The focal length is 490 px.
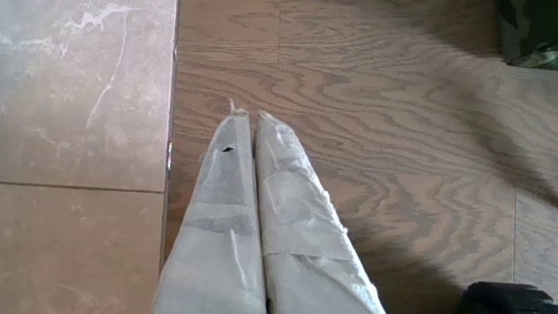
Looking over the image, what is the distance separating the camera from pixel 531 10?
59.0 centimetres

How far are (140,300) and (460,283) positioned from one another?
0.395 metres

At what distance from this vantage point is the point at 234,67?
0.605 meters

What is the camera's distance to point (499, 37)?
2.148ft

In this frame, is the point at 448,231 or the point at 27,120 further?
the point at 448,231

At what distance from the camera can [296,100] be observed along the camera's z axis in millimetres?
615

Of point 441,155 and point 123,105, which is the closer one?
point 123,105

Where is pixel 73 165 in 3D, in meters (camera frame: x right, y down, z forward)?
(-0.252, 0.010, 0.565)

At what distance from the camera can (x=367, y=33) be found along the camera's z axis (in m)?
0.633

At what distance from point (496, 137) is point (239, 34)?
0.349 meters

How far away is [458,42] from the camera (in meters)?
0.650

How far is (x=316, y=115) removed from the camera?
0.618 m

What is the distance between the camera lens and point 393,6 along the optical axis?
2.101 ft

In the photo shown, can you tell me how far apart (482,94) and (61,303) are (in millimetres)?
586

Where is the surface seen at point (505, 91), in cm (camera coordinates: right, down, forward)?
(28.4, -8.3, 65.6)

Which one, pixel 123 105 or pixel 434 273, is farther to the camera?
pixel 434 273

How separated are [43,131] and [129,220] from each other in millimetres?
153

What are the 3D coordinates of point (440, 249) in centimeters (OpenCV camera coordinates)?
(19.7, 11.5, 63.4)

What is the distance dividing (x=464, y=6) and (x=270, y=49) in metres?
0.255

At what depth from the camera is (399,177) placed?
0.630 m

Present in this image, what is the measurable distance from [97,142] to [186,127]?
11.1 centimetres
